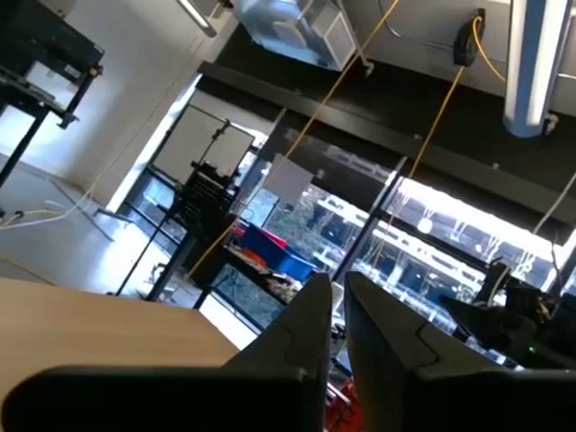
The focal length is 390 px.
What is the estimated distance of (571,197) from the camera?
9.560ft

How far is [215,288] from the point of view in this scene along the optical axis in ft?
13.503

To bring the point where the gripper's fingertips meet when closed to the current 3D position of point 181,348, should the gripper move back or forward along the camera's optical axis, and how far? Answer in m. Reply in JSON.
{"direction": "forward", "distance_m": 0.211}

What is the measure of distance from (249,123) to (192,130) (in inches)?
24.79

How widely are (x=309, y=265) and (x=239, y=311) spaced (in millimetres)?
1393

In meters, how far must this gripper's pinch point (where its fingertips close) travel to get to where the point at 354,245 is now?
3.644

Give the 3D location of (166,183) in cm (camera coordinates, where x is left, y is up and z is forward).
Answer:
(147.1, 39.8, 474.3)

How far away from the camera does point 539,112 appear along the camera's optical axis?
7.933 ft

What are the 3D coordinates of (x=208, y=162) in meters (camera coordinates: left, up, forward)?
(0.552, 0.370, 2.718)

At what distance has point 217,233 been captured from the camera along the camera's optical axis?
8.614ft

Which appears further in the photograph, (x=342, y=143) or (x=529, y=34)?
(x=342, y=143)

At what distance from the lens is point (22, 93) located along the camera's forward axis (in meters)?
2.610

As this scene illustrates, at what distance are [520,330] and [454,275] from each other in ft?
10.077

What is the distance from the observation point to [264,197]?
4124 mm

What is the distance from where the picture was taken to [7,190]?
361.5 cm

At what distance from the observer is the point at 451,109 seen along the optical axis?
3434mm

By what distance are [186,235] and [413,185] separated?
6.812 feet

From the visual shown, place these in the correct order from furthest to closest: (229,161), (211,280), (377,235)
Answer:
(211,280)
(377,235)
(229,161)

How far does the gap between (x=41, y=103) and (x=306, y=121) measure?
7.831 feet

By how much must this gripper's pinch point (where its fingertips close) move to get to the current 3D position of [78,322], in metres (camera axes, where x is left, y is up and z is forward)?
(0.157, -0.053, 0.159)

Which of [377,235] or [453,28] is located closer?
[453,28]

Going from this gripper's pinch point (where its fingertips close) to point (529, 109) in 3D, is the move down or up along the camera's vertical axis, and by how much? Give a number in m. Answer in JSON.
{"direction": "up", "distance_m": 0.694}

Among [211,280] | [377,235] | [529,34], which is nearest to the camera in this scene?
[529,34]

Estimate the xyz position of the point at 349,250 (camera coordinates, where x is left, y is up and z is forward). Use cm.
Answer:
(-59.2, -32.7, 369.9)

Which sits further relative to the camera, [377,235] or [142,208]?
[142,208]

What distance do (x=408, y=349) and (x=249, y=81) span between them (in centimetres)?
469.2

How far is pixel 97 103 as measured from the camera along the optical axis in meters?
4.367
